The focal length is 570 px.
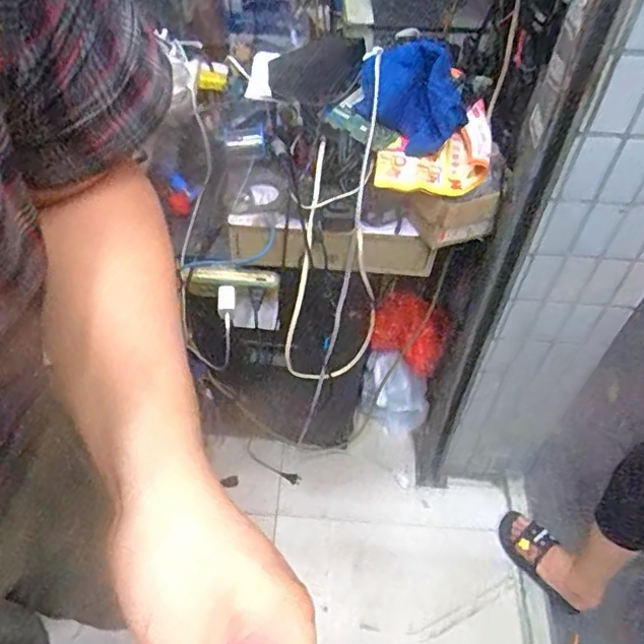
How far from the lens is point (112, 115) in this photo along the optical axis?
0.965 feet

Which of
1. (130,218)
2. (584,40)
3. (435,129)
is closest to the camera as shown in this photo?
(130,218)

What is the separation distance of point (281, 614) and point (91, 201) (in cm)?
24.5

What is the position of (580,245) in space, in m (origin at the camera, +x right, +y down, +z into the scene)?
(0.400, -0.119, 0.880)

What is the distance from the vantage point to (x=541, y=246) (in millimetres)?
936

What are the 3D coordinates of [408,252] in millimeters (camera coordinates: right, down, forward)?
(142, -114, 932)

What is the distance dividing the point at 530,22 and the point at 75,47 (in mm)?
634

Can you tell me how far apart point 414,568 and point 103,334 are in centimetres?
118.1

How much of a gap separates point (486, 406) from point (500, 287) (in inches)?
12.51

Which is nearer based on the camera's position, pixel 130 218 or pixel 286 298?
pixel 130 218

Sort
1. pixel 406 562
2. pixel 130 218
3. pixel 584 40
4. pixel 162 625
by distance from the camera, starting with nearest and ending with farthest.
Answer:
pixel 162 625, pixel 130 218, pixel 584 40, pixel 406 562

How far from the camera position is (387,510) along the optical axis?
1.452 metres

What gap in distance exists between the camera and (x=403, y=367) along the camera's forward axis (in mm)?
1395

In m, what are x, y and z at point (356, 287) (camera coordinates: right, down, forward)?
(0.059, -0.059, 0.983)

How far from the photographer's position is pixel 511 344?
1.124 metres

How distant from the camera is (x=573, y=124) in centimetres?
71.9

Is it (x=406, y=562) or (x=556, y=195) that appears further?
(x=406, y=562)

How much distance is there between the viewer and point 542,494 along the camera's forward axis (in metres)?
1.415

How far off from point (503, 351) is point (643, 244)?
1.204ft

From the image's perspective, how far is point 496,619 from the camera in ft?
4.211

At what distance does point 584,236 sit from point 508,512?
0.835 m

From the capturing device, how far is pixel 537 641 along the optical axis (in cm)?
125.0
